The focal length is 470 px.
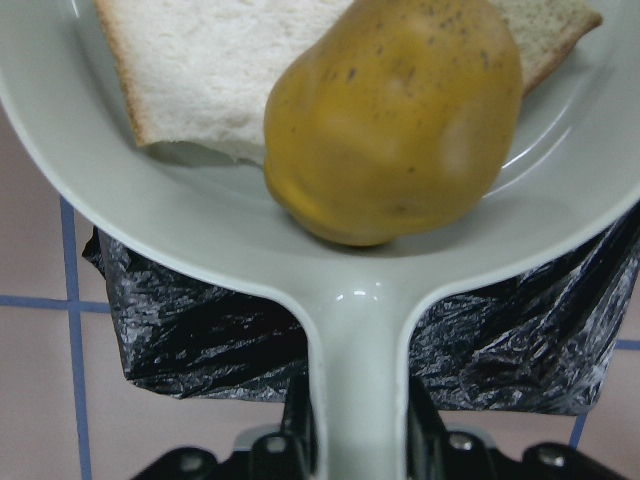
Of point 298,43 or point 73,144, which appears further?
point 298,43

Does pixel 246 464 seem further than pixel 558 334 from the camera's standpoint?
No

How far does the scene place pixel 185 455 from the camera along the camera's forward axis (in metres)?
0.105

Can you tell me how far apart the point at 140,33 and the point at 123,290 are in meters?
0.166

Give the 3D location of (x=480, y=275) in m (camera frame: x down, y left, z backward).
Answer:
(0.010, -0.045, -0.133)

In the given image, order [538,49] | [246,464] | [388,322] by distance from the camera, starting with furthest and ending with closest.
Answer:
1. [538,49]
2. [388,322]
3. [246,464]

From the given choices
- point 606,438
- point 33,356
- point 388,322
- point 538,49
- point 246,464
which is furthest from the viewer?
point 606,438

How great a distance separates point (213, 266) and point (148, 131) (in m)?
0.061

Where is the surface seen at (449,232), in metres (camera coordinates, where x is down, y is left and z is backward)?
(-0.003, -0.044, -0.160)

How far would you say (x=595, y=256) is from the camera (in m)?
0.292

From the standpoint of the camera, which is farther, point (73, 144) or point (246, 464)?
point (73, 144)

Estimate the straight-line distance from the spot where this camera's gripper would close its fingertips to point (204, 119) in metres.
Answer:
0.114

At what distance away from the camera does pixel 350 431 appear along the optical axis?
0.126m

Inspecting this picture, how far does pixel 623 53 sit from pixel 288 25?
0.114m

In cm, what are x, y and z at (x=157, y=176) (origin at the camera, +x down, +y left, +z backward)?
(-2.3, 5.9, -16.6)

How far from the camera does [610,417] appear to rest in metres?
0.444

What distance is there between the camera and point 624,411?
44.2cm

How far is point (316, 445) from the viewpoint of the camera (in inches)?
5.00

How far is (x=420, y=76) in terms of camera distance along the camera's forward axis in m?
0.115

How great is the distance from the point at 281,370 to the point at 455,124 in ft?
0.746

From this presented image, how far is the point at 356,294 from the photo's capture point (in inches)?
5.56

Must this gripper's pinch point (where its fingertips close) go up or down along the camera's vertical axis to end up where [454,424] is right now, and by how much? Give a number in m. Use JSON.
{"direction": "down", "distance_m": 0.110}

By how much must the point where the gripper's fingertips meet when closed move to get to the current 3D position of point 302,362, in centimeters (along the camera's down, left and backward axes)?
(2.2, 2.5, -14.3)

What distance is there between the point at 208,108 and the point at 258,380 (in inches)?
7.77

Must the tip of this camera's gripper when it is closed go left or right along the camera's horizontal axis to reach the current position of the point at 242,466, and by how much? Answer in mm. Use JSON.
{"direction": "left", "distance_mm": 31}

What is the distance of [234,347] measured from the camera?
299 mm

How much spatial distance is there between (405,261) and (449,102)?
5.4 centimetres
